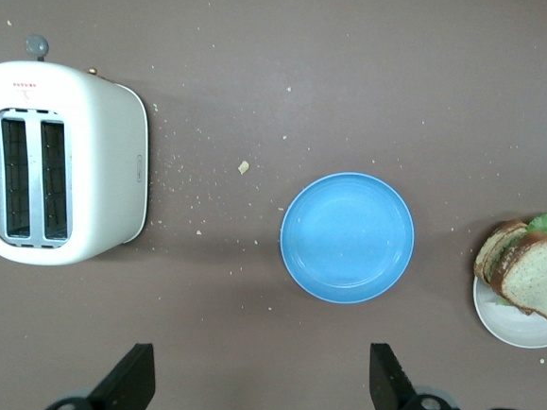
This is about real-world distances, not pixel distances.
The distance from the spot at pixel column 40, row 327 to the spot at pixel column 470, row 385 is 71.0 centimeters.
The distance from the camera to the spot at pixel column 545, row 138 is 53.3 centimeters.
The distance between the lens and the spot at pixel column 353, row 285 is 56.2 centimeters.
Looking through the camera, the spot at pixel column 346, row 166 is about 54.7 centimeters away.
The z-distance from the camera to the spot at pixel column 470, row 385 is 58.3 centimeters.
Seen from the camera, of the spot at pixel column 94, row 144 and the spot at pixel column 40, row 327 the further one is the spot at pixel column 40, row 327.
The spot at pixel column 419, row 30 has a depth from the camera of 52.0 centimeters.
